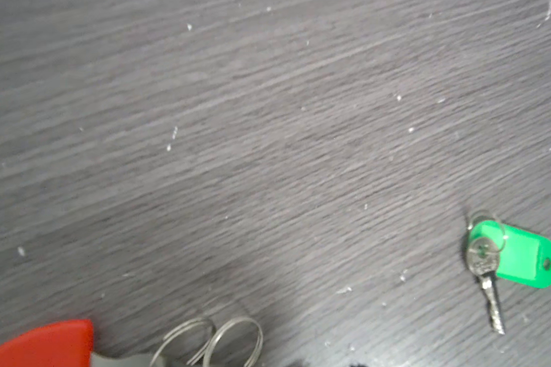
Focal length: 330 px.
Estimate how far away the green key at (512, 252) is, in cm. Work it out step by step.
Physical span ~ 2.3 cm
Edge pixels: (503, 278), (522, 229)
Apparent span = sqrt((522 - 503)**2 + (278 - 229)**2) = 53 px
Depth = focal length * physical span / apparent span = 330 * 2.3 / 53 = 14.3 cm
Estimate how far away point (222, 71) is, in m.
0.13
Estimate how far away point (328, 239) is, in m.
0.13
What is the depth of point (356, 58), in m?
0.15
